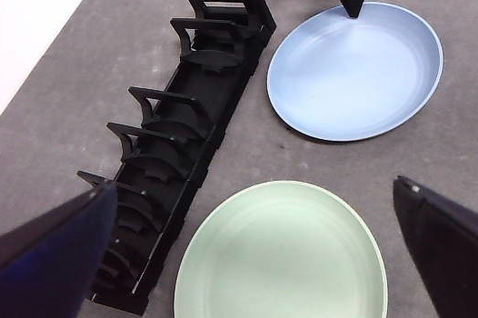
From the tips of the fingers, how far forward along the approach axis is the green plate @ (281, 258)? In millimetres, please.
roughly 214 millimetres
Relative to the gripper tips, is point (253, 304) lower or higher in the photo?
lower
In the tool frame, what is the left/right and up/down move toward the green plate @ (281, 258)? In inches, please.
right 1.0 inches; down 8.2 inches
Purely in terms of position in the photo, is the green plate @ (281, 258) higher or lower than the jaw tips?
lower
